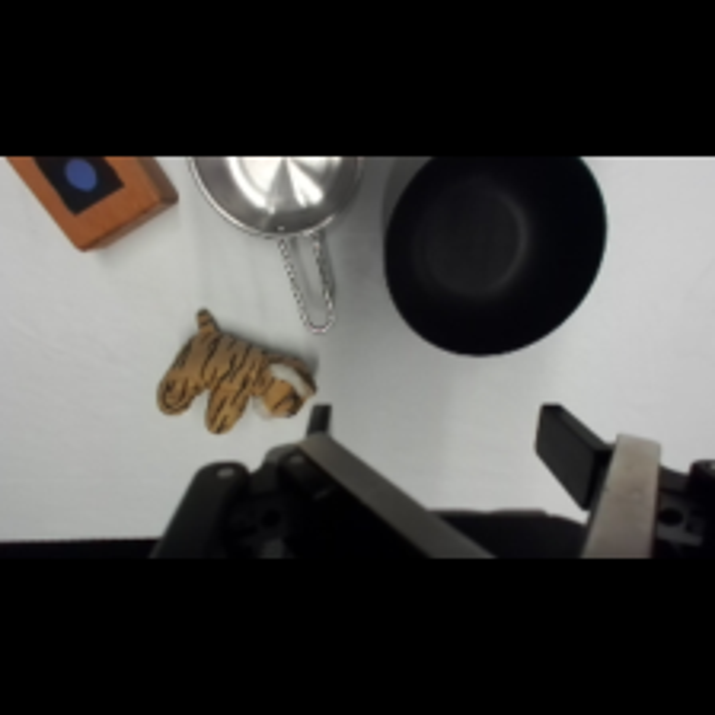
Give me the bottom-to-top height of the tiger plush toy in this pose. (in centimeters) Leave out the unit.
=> 6.6
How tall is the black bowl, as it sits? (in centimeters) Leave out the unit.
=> 6.3
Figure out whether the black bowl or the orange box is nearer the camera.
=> orange box
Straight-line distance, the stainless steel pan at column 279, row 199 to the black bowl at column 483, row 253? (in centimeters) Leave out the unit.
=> 19.6
